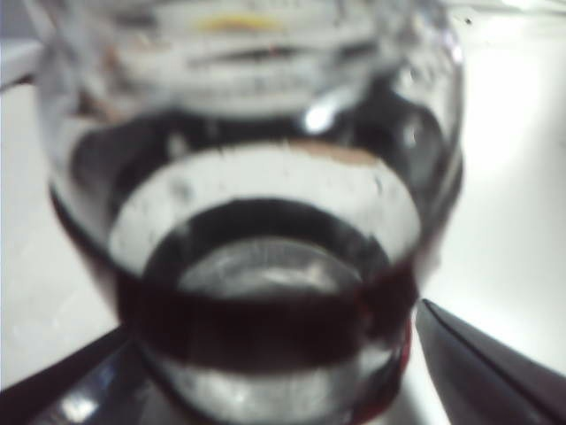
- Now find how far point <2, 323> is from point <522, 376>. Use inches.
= 6.8
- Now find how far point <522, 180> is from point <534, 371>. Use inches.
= 4.4
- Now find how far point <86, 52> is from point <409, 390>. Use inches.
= 11.6
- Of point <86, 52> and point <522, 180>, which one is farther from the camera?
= point <86, 52>
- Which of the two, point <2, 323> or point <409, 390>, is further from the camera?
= point <2, 323>
